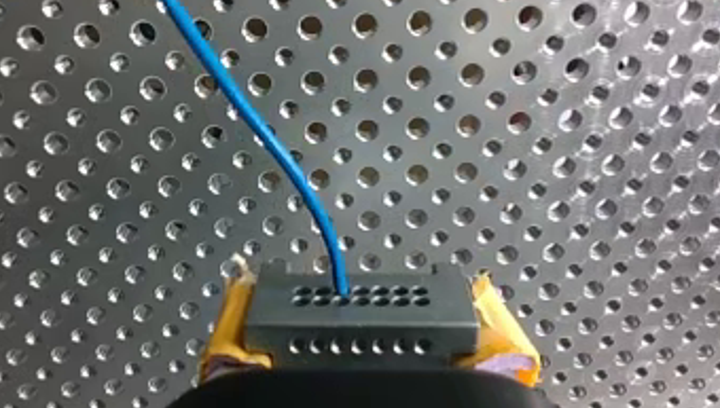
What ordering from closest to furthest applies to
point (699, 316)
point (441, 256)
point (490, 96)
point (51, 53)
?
1. point (51, 53)
2. point (490, 96)
3. point (441, 256)
4. point (699, 316)

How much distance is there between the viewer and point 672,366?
31.3 centimetres

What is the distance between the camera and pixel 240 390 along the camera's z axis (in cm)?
7.9

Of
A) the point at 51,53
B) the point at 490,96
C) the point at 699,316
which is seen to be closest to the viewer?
the point at 51,53

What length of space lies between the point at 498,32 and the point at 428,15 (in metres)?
0.03

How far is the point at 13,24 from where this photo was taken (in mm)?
225

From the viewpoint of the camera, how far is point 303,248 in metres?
0.27

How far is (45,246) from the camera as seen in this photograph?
26.3cm

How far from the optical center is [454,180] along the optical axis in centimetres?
26.3

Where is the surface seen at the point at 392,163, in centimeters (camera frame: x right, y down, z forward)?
(1.3, -1.6, 25.8)

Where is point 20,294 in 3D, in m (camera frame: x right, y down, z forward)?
(-0.147, 0.039, 0.274)

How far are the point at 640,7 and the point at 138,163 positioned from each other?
0.20 metres

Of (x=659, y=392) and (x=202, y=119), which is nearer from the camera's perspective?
(x=202, y=119)

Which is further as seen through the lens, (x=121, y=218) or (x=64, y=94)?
(x=121, y=218)

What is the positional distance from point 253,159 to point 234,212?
0.03 metres

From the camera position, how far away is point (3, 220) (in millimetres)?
257

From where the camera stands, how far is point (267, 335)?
111 mm

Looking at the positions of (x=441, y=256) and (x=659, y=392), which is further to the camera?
(x=659, y=392)

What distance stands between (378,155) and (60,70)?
4.84 inches

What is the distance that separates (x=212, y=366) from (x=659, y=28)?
21.1 cm

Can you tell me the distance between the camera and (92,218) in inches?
10.20

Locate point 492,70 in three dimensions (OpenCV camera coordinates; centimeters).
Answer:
(5.0, -5.1, 24.4)

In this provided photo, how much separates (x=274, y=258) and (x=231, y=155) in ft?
0.16
